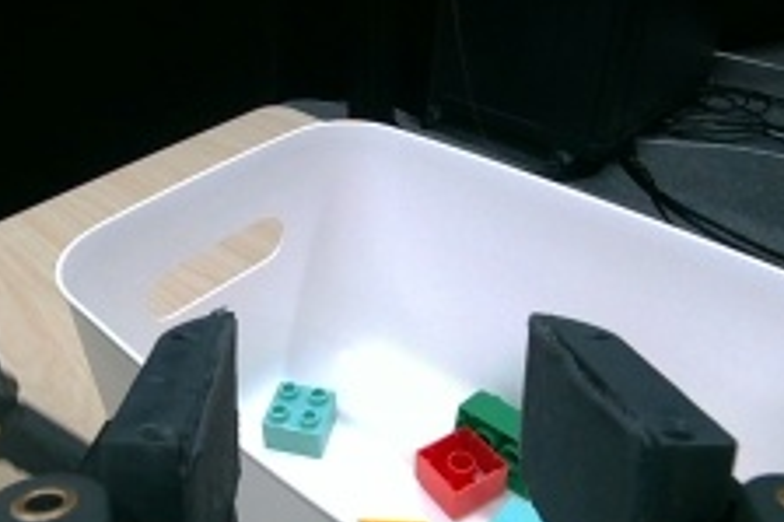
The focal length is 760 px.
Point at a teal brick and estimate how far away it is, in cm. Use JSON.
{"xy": [299, 418], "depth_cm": 38.7}
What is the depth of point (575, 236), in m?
0.320
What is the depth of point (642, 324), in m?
0.315
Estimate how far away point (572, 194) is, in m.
0.312
